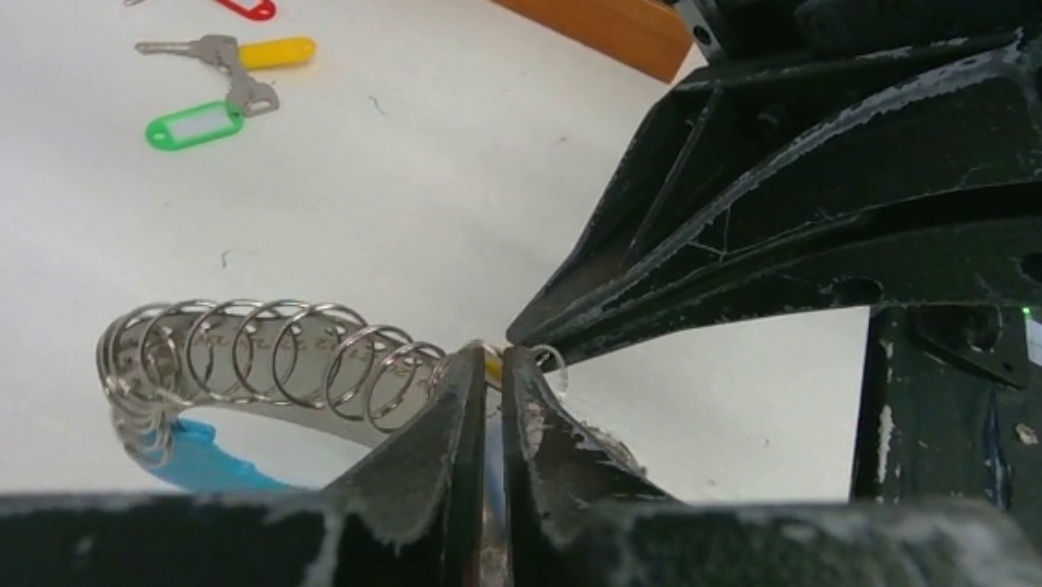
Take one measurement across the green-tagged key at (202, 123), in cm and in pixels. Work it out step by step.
True size ≈ 4.5 cm
Endpoints: (148, 139), (237, 114)
Size in pixels = √((237 − 148)² + (139 − 114)²) = 92 px
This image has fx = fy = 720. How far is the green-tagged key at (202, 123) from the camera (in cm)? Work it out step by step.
Depth = focal length × true size / size in pixels = 720 × 4.5 / 92 = 35.2 cm
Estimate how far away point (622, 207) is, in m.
0.188
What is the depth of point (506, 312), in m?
0.346
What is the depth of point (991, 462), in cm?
36.3
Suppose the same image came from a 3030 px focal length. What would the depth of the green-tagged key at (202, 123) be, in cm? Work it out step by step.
Depth = focal length × true size / size in pixels = 3030 × 4.5 / 92 = 148.2 cm
